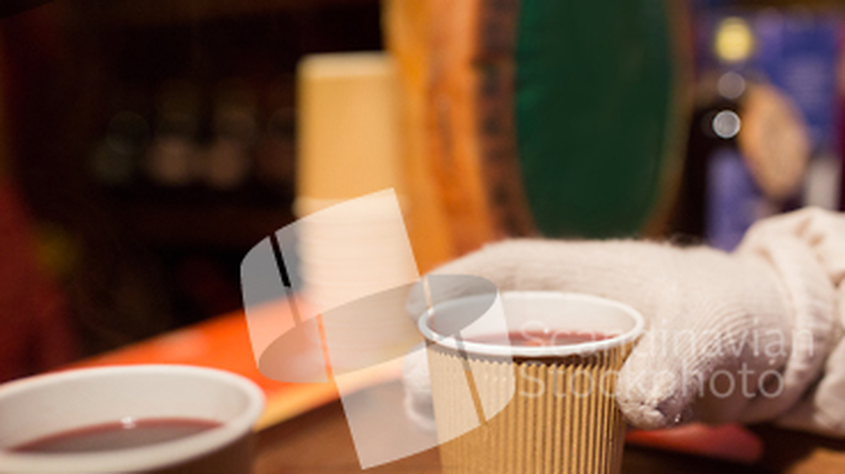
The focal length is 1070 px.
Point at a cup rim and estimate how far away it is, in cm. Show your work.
Position in the image: (536, 349)
Endpoints: (420, 330), (644, 326)
Size in the image = √((644 - 420)² + (330 - 326)²) = 224 px
Real size ≈ 7.5 cm
Depth = focal length · real size / size in the image = 1070 · 7.5 / 224 = 35.8 cm
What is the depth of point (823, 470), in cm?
47.4
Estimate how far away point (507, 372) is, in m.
0.361
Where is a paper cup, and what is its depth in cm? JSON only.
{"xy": [532, 438], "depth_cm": 37.1}
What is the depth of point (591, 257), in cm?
45.7
